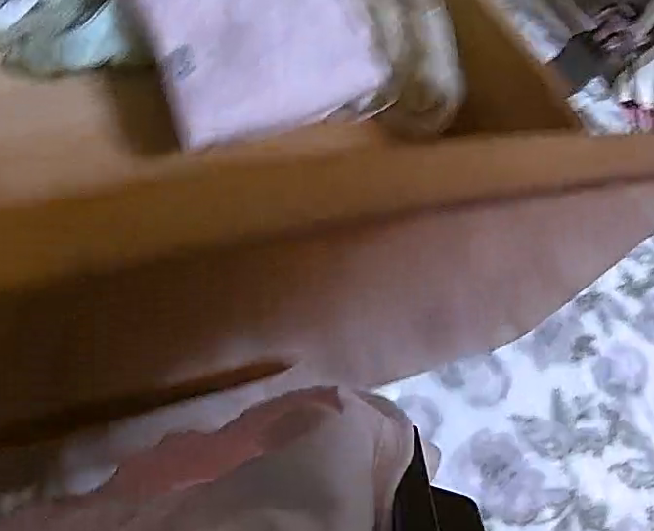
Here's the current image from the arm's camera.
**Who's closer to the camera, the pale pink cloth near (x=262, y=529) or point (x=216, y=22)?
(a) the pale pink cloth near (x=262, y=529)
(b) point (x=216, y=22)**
a

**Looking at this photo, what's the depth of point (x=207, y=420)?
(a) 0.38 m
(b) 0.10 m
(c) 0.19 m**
c

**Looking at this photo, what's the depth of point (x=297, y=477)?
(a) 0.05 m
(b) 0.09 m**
b

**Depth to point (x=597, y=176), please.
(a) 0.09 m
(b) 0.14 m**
b

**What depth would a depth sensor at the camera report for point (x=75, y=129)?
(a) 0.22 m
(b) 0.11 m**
a

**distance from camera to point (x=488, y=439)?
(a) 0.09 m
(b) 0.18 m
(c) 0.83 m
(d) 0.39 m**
d

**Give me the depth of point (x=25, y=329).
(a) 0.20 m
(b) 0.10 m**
b

